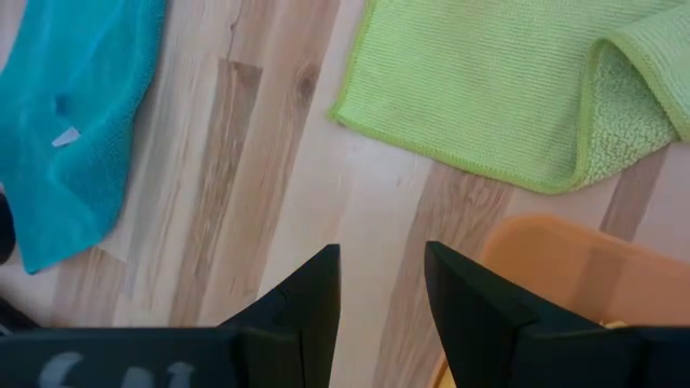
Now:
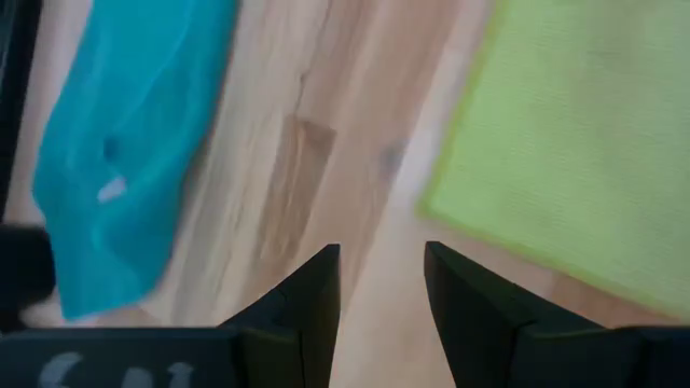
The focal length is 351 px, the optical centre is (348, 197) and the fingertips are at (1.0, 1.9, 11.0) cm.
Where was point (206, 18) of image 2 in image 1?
out of view
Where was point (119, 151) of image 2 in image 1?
[70, 106]
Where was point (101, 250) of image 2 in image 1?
[59, 194]
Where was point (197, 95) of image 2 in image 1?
[141, 47]
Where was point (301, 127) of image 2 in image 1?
[233, 69]
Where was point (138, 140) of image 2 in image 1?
[88, 93]
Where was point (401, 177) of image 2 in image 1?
[315, 99]
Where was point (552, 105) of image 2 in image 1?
[430, 25]
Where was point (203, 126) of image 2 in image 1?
[148, 74]
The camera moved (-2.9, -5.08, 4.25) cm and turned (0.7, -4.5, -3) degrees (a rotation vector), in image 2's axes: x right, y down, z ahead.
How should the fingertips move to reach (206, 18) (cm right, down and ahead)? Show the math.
Same point in image 1: out of view, so can't triangulate
Depth ≈ 23.9 cm
Right of the camera ≈ -9.8 cm
Down from the camera ≈ -12.4 cm
From the fingertips = (right, down, depth) - fingertips = (-9.8, -12.4, 23.9) - (1.0, 1.9, 11.0) = (-10.8, -14.3, 12.9) cm
Is that point where the fingertips would close? no
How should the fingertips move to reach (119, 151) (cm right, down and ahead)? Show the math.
Same point in image 1: (70, 106)
Lens distortion: small
With the camera's turn undone = (70, 106) rotated by (-0.7, 4.5, 3) degrees = (118, 103)
Disparity in y = 103 - 151 = -48 px
Pixels from centre = 103 - 197 = -94 px
Depth = (focal length × move down - pixels from centre × move ahead) / disparity = (351 × (-5.08) - (-94) × 4.25) / (-48) = (-1783.08 - (-399.5)) / (-48) = -1383.58 / (-48) = 28.8 cm
Right of the camera ≈ -19.1 cm
Down from the camera ≈ -3.9 cm
From the fingertips = (right, down, depth) - fingertips = (-19.1, -3.9, 28.8) - (1.0, 1.9, 11.0) = (-20.1, -5.8, 17.8) cm
Is that point where the fingertips would close? no
